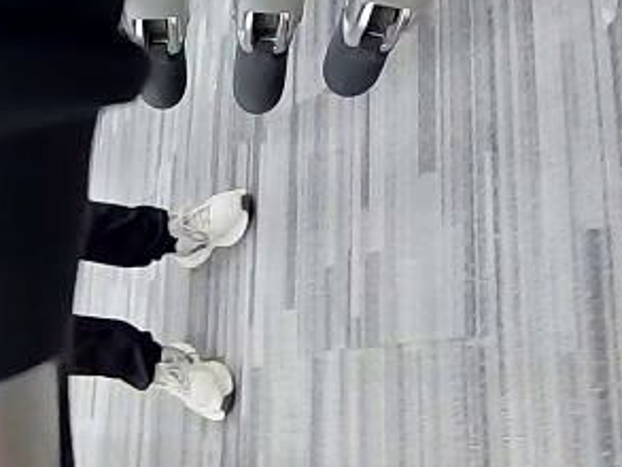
Prompt: Looking at this photo, what's the depth of point (x=561, y=132)?
Response: 86.5 centimetres

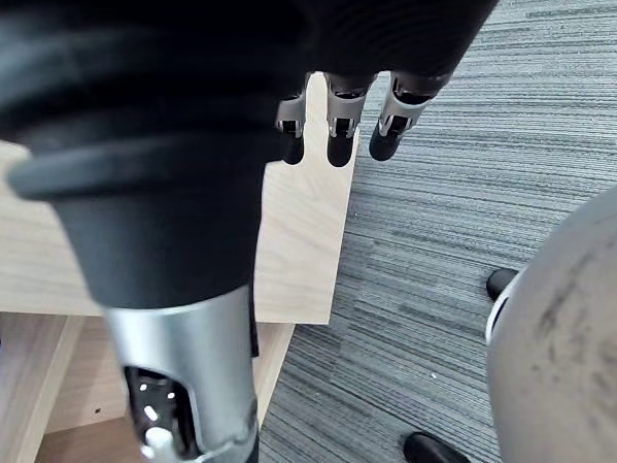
Prompt: Looking at this photo, what's the depth of point (x=455, y=172)?
Response: 62.1 centimetres

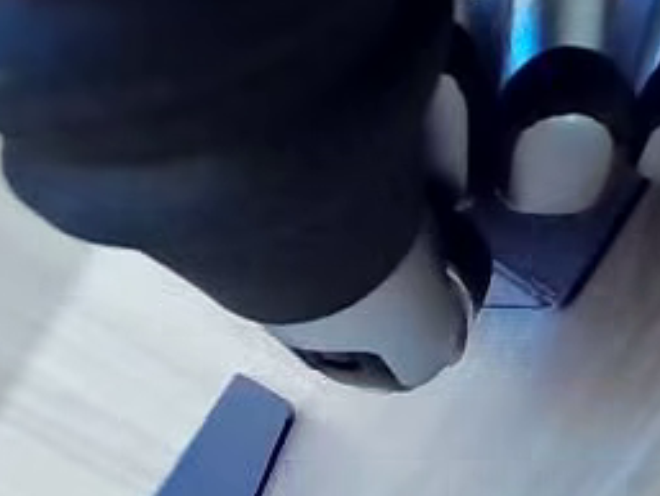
Prompt: Looking at this photo, what's the depth of point (x=656, y=178)?
Response: 10.6 centimetres

